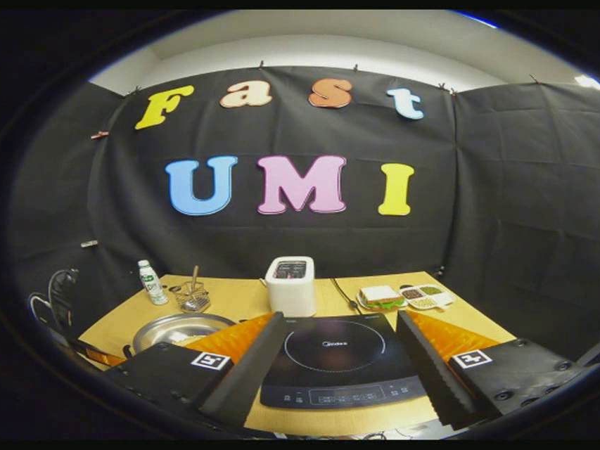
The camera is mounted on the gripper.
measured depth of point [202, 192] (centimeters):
89.3
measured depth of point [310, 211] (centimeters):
92.4
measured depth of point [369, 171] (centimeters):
89.9
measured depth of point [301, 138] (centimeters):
87.3
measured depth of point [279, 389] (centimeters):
24.2
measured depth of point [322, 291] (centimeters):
73.0
